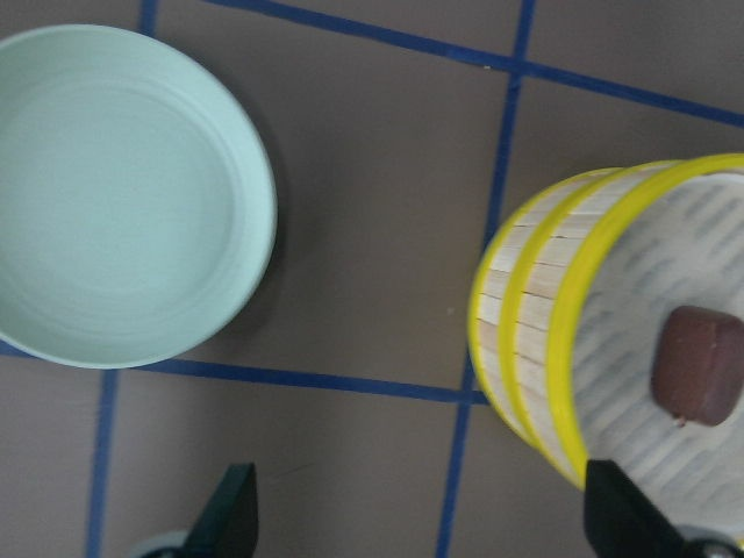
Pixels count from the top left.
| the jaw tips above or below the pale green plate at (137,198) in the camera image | below |
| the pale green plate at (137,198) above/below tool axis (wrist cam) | 0.09 metres up |
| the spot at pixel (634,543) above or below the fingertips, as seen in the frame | below |
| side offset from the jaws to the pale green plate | 0.16 metres left |
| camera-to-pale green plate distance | 0.34 metres |
